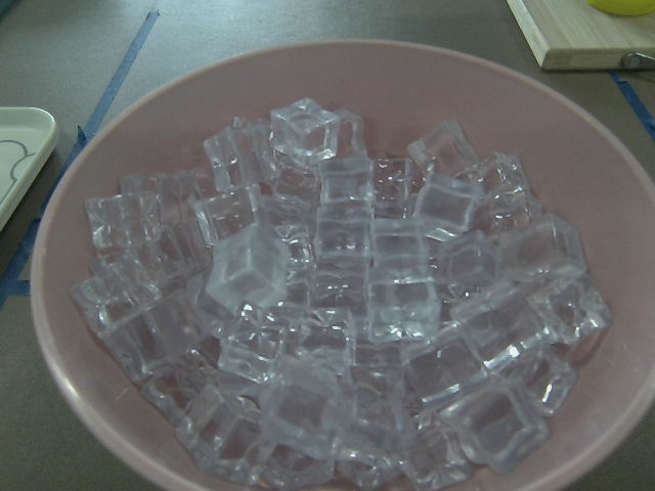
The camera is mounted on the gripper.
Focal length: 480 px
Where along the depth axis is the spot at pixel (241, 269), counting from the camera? approximately 16.5 cm
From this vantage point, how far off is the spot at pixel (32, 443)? approximately 20.6 cm
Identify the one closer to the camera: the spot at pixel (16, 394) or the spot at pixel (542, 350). the spot at pixel (542, 350)
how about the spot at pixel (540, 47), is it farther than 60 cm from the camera no
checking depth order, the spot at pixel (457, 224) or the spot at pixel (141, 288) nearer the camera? the spot at pixel (141, 288)
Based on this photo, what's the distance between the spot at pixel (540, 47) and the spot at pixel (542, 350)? approximately 31.1 cm
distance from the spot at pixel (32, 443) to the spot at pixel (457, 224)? approximately 20.5 cm
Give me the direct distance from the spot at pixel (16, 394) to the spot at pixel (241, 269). approximately 14.0 cm
